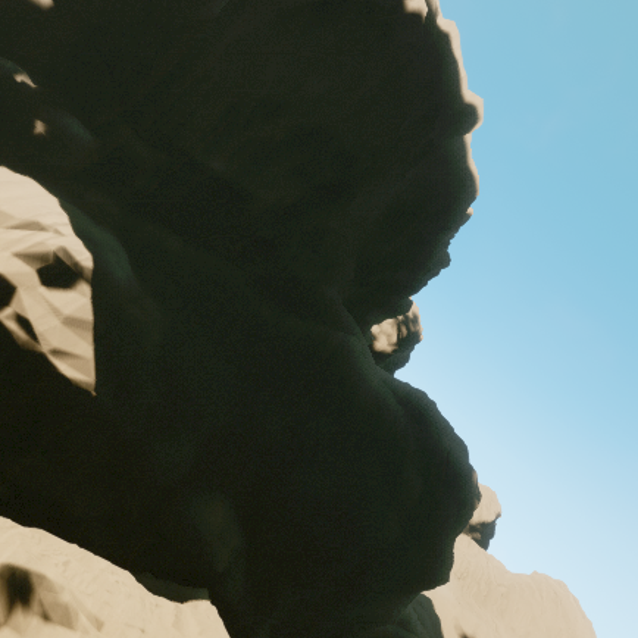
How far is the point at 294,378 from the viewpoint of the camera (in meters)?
29.4

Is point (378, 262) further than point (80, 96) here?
Yes

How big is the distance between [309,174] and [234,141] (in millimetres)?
4856

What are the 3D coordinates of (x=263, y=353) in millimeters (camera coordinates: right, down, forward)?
(-3423, 2282, 29052)

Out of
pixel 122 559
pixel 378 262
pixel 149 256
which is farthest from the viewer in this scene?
pixel 378 262

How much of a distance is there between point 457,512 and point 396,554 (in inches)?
276

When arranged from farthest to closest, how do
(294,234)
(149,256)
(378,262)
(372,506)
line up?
(378,262) > (294,234) > (372,506) > (149,256)

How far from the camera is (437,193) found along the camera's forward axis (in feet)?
130

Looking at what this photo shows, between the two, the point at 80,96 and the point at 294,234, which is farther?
the point at 294,234

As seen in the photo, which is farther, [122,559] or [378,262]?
[378,262]

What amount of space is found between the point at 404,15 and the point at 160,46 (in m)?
13.2

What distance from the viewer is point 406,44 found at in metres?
28.3

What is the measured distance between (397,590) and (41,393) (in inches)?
899

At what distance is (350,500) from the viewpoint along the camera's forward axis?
26823 mm

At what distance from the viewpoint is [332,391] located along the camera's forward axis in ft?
99.6

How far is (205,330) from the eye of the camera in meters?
25.9

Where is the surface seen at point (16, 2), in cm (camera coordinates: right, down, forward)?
(-1322, -1367, 2214)

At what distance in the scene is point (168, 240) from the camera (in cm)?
2629

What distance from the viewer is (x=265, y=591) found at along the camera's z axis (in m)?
23.4

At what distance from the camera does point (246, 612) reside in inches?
875

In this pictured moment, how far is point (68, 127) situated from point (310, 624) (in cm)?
2903

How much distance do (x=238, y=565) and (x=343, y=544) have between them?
20.4ft

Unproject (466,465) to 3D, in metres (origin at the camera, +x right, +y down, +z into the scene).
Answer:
(10.79, 10.81, 33.44)
